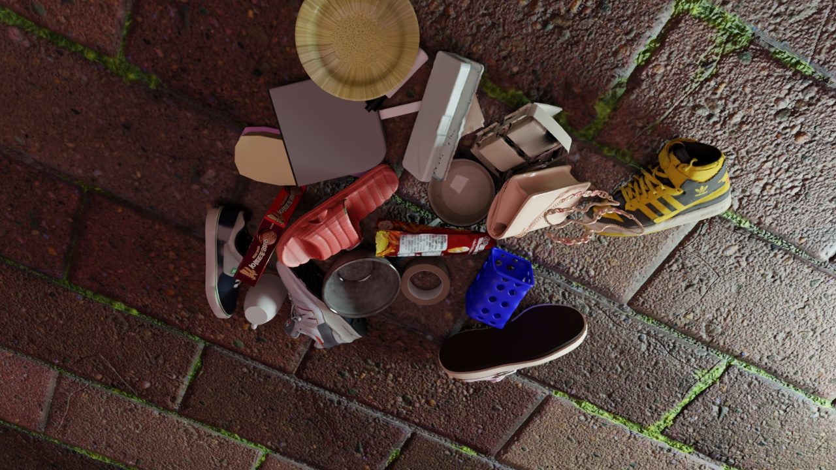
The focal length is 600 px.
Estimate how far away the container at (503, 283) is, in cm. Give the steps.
Opposite edges: (517, 255), (479, 321)
Physical size parallel to the image plane ~ 14.0 cm
Apparent size = sqrt((517 - 479)**2 + (321 - 255)**2) = 76 px
Depth = focal length * physical size / apparent size = 600 * 14.0 / 76 = 110.5 cm
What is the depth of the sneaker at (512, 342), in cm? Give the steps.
Opposite edges: (443, 369), (585, 318)
Physical size parallel to the image plane ~ 29.6 cm
Apparent size = sqrt((585 - 443)**2 + (369 - 318)**2) = 151 px
Depth = focal length * physical size / apparent size = 600 * 29.6 / 151 = 117.6 cm
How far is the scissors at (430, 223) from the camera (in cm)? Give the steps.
Opposite edges: (392, 262), (439, 218)
Physical size parallel to the image plane ~ 11.8 cm
Apparent size = sqrt((439 - 392)**2 + (262 - 218)**2) = 64 px
Depth = focal length * physical size / apparent size = 600 * 11.8 / 64 = 110.6 cm
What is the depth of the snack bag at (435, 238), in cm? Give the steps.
Opposite edges: (375, 235), (495, 245)
Physical size parallel to the image plane ~ 20.9 cm
Apparent size = sqrt((495 - 375)**2 + (245 - 235)**2) = 120 px
Depth = focal length * physical size / apparent size = 600 * 20.9 / 120 = 104.5 cm
